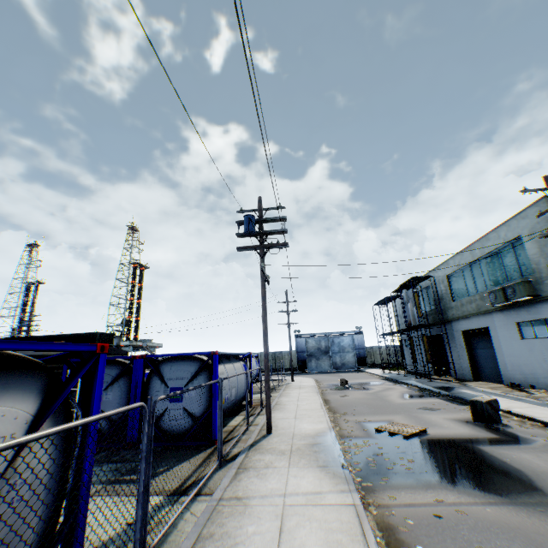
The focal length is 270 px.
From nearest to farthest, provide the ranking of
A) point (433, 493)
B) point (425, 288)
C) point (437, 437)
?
point (433, 493) → point (437, 437) → point (425, 288)

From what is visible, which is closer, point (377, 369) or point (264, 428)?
point (264, 428)

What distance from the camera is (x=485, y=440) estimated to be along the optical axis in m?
8.77

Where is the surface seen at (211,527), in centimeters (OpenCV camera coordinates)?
(-106, 431, 467)

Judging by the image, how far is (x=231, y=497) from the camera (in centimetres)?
564

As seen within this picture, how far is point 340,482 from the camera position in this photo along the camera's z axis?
6.02 m

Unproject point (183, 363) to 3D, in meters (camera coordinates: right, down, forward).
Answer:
(-3.36, 3.32, 10.18)

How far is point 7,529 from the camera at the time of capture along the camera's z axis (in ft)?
8.12

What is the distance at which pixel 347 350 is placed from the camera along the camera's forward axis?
152ft

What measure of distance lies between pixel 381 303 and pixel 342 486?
108 ft

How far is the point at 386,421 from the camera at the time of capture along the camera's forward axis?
1170 cm

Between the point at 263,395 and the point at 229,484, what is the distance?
14.6 m

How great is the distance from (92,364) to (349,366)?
4655cm

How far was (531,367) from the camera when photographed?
634 inches

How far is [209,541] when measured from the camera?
4.30 metres

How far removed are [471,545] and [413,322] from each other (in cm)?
2361

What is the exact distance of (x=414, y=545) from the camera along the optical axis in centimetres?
426

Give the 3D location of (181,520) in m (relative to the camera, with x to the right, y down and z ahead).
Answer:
(-1.67, 4.42, 4.92)

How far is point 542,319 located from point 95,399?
20907mm

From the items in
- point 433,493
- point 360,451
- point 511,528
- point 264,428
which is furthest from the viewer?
point 264,428

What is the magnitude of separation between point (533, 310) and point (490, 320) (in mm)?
3842

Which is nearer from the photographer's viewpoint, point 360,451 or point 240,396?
point 360,451

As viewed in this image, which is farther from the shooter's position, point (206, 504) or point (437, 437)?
point (437, 437)
